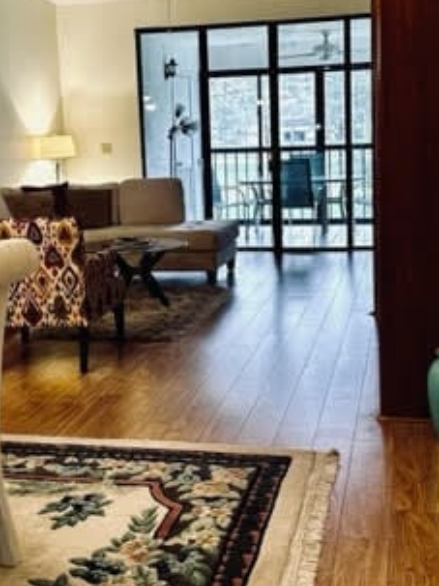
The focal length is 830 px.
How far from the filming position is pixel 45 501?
2920 millimetres

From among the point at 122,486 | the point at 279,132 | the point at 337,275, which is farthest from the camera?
the point at 279,132

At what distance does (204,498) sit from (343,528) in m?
0.50

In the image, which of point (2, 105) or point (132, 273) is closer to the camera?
point (132, 273)

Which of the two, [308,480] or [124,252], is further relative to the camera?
[124,252]

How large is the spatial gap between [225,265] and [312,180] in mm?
1808

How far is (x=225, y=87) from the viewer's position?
867 centimetres

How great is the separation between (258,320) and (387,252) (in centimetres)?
224

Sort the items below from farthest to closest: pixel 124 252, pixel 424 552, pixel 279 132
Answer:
pixel 279 132
pixel 124 252
pixel 424 552

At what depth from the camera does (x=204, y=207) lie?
8940 mm

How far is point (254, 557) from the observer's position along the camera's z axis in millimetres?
2513

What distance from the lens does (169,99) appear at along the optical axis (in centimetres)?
877

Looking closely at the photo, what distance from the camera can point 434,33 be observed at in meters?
3.27

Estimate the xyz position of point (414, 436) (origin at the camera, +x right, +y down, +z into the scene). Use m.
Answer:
(0.80, 0.58, 3.43)

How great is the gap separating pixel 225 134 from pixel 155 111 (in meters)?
0.80

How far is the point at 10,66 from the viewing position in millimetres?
7715

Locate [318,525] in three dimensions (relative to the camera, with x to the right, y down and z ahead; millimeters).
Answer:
(315, 737, 2706)

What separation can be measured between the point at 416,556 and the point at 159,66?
23.4ft

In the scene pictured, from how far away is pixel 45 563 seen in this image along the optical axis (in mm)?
2508

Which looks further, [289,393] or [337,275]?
[337,275]

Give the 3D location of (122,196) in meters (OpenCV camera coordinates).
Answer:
(-0.90, -0.91, 7.67)

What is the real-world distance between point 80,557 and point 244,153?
6.65 metres

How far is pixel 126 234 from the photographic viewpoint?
701 cm
